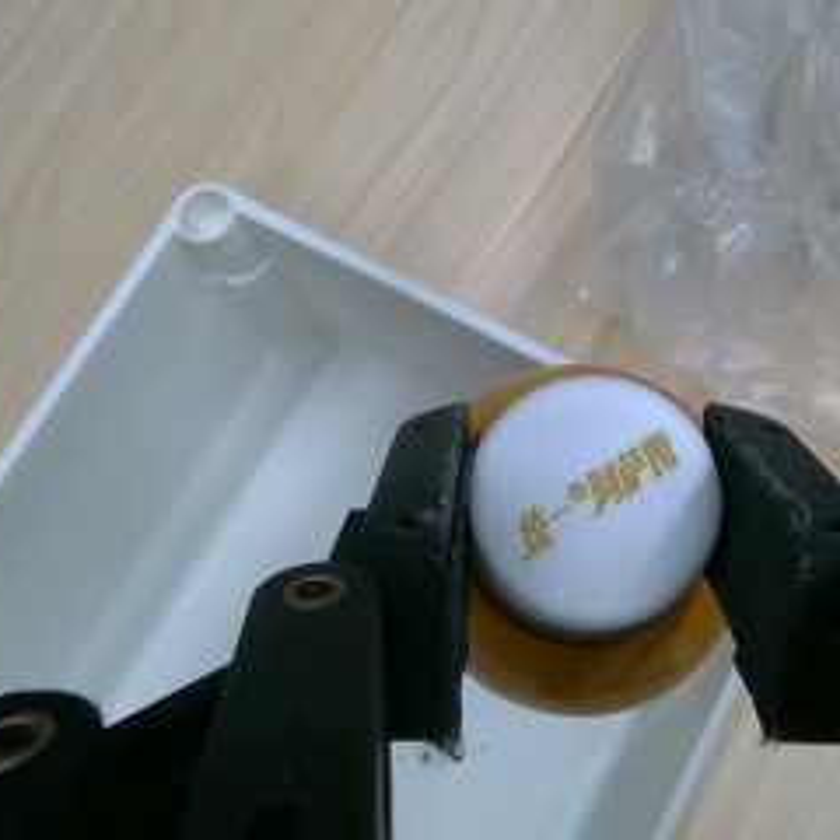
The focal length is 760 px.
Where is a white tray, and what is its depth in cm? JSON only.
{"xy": [183, 470], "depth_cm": 27.3}
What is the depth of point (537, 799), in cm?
25.0
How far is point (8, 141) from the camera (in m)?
0.33
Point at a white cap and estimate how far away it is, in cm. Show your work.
Pixel: (596, 498)
Edge pixels: (595, 376), (595, 635)
Size in pixels = 635 - 376 = 259 px
True size ≈ 3.2 cm
Depth = focal length · true size / size in pixels = 760 · 3.2 / 259 = 9.4 cm
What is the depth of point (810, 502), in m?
0.08
